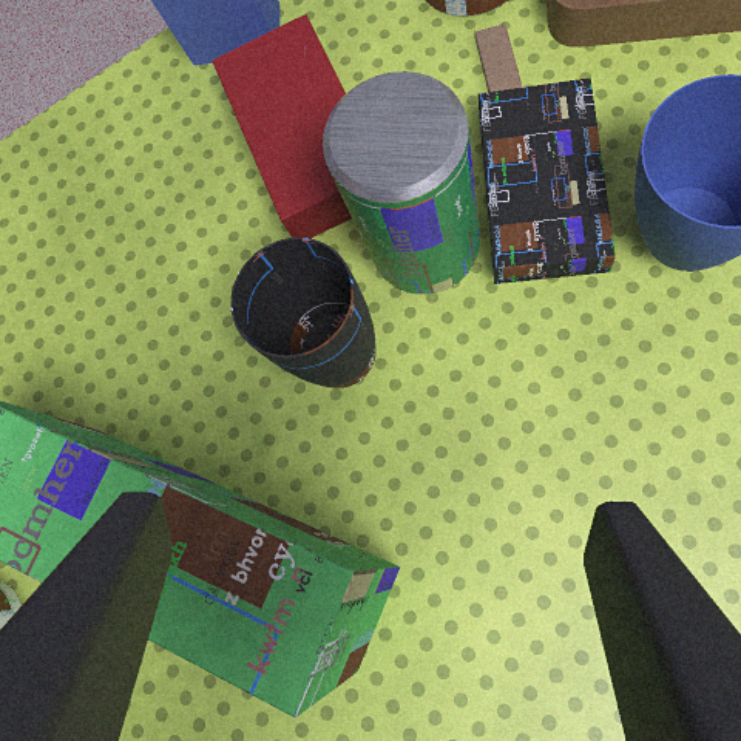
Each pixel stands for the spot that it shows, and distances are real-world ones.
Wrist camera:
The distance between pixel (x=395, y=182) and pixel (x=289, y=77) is 17.5 centimeters.
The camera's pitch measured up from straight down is 19°.
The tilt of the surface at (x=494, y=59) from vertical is 90°.
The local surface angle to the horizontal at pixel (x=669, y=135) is 82°.
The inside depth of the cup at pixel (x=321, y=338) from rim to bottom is 9.0 centimeters.
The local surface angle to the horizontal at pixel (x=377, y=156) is 0°.
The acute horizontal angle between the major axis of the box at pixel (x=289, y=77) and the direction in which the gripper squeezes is 65°.
